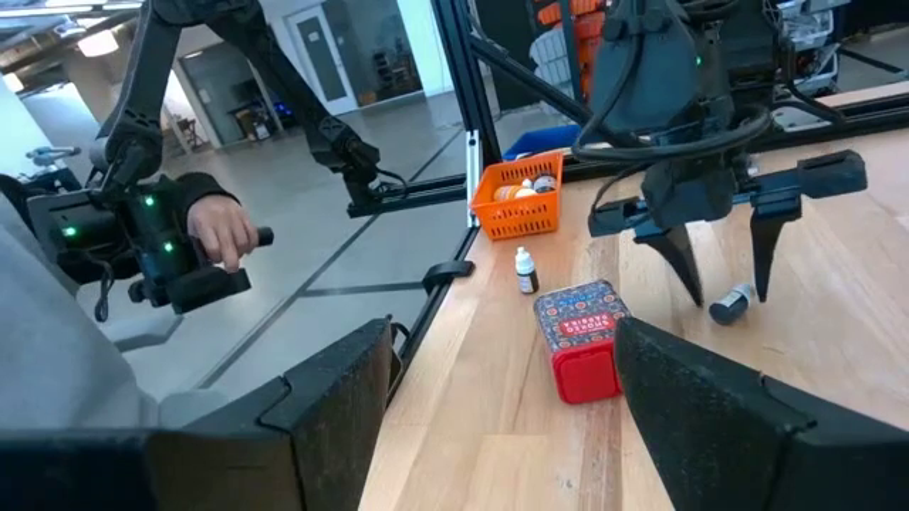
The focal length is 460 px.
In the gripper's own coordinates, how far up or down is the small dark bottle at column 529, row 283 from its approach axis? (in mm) 132mm down
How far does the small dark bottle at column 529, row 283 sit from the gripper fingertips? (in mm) roughly 361mm
